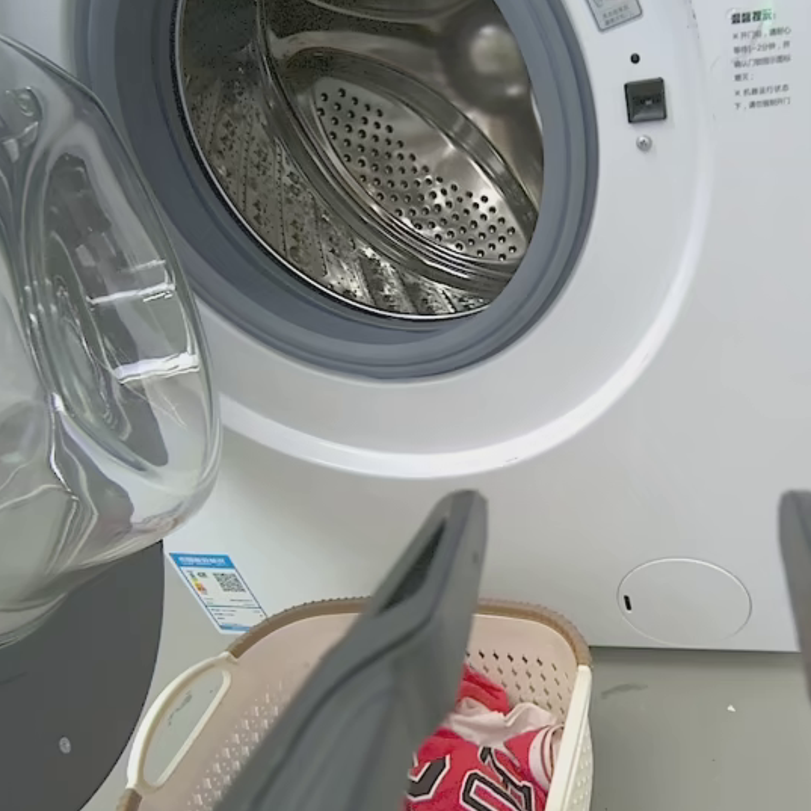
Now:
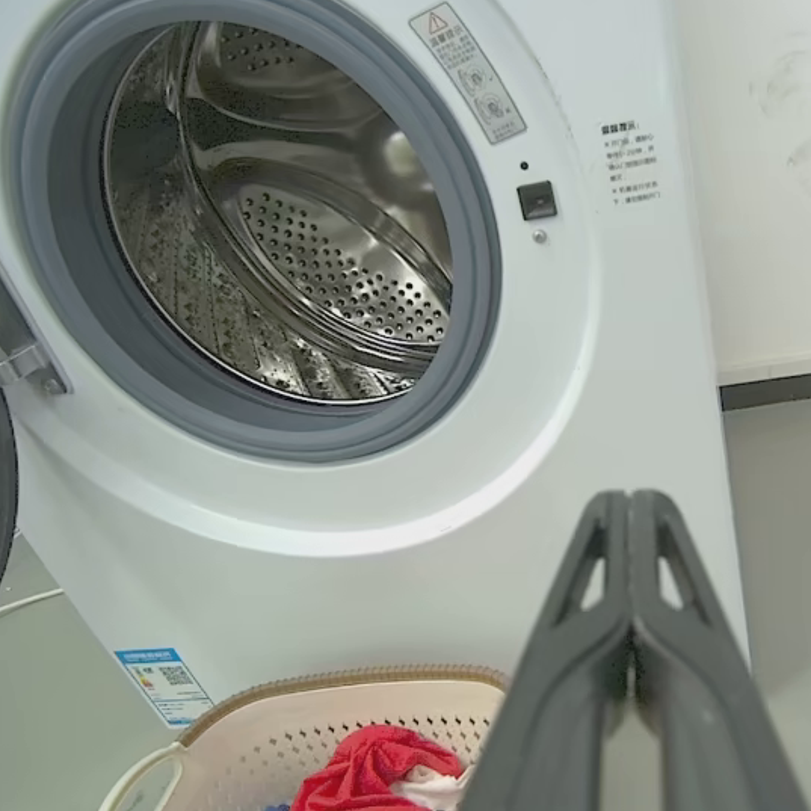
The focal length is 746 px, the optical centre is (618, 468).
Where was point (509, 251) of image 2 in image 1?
[608, 158]
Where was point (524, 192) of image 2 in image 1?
[632, 90]
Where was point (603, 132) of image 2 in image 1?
[732, 21]
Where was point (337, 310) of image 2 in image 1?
[408, 220]
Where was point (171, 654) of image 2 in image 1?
[225, 561]
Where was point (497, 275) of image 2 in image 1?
[592, 184]
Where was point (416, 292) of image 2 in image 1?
[490, 206]
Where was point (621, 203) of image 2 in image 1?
[743, 108]
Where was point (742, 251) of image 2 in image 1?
out of view
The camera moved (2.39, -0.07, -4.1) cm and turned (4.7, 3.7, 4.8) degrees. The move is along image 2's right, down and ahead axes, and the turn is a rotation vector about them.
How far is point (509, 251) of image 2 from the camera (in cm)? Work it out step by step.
Same point in image 1: (608, 158)
Lens distortion: small
Without the rotation = (608, 158) rotated by (-4.7, -3.7, -4.8) degrees = (538, 230)
Disparity in x = 538 - 509 = 29 px
Pixels from centre = 538 - 618 = -80 px
Depth = (focal length · move right - pixels from centre · move ahead) / disparity = (746 · 2.39 - (-80) · (-4.1)) / 29 = (1782.94 - 328) / 29 = 1454.94 / 29 = 50.2 cm
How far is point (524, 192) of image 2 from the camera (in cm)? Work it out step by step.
Same point in image 1: (632, 90)
Lens distortion: small
Without the rotation = (632, 90) rotated by (-4.7, -3.7, -4.8) degrees = (556, 165)
Disparity in x = 556 - 524 = 32 px
Pixels from centre = 556 - 618 = -62 px
Depth = (focal length · move right - pixels from centre · move ahead) / disparity = (746 · 2.39 - (-62) · (-4.1)) / 32 = (1782.94 - 254.2) / 32 = 1528.74 / 32 = 47.8 cm
